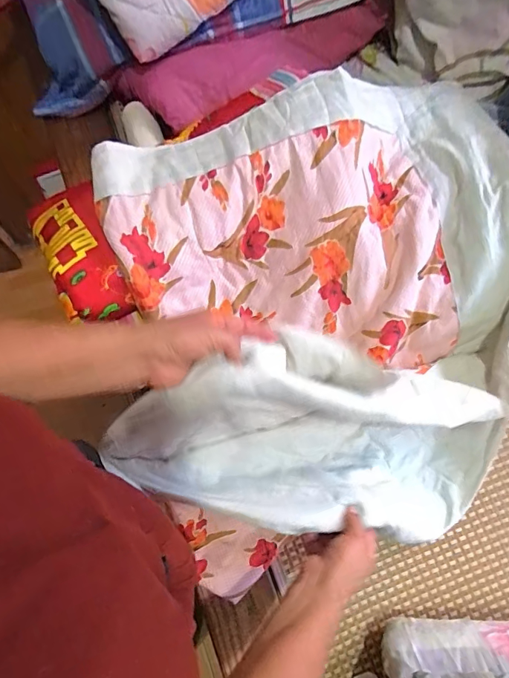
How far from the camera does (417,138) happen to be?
0.680 meters

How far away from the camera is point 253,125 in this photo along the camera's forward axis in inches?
25.01

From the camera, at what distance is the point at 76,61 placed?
81.2 centimetres

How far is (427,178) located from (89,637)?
2.154ft

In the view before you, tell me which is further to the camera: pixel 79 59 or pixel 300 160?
pixel 79 59

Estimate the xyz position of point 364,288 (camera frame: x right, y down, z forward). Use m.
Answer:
(0.154, -0.055, 0.614)

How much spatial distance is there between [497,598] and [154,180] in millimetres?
741

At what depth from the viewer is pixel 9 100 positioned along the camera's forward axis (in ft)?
3.505

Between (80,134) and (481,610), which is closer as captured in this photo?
(481,610)

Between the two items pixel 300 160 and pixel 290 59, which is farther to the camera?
pixel 290 59

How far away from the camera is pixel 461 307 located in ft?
2.013

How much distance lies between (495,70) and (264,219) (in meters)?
0.461

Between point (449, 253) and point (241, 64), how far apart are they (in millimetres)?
459

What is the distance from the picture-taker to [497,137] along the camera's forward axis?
2.110 feet

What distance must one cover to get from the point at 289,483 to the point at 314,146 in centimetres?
43.6

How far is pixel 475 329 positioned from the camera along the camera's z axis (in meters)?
0.628

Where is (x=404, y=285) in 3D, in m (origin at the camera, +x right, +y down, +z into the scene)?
(0.208, -0.059, 0.609)

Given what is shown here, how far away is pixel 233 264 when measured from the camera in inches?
24.78

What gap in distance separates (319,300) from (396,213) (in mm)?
153

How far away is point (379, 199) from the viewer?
645mm

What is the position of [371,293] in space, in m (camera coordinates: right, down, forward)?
(0.164, -0.048, 0.615)
